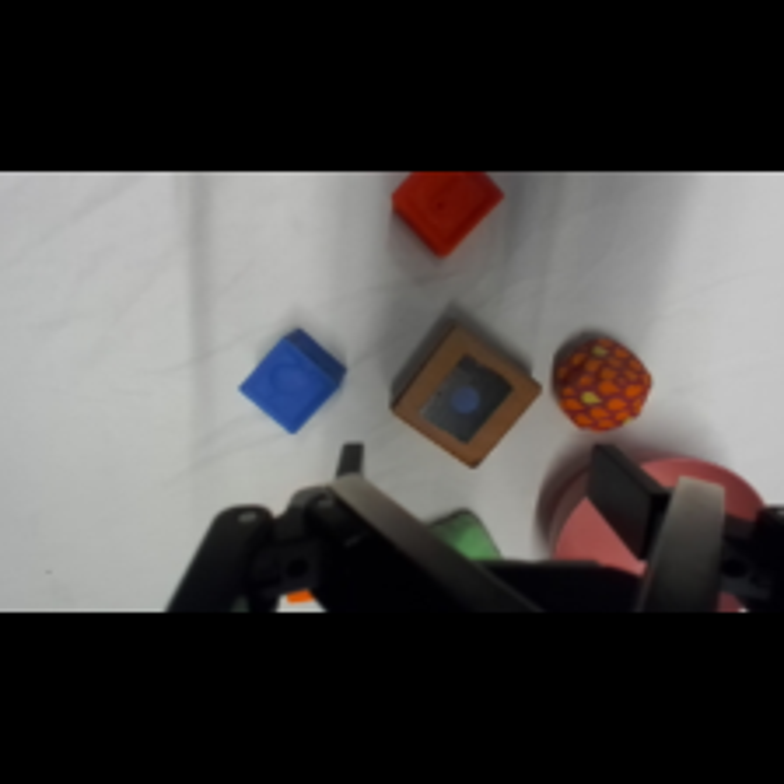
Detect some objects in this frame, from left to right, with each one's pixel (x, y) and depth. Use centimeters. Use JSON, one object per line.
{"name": "blue cube", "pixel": [299, 376], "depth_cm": 32.4}
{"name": "orange object", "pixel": [442, 208], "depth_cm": 31.0}
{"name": "brown wooden box", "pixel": [456, 344], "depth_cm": 32.8}
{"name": "green block", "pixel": [463, 533], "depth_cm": 38.1}
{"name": "pink bowl", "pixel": [579, 530], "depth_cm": 37.6}
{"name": "orange patterned ball", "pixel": [600, 386], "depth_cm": 32.4}

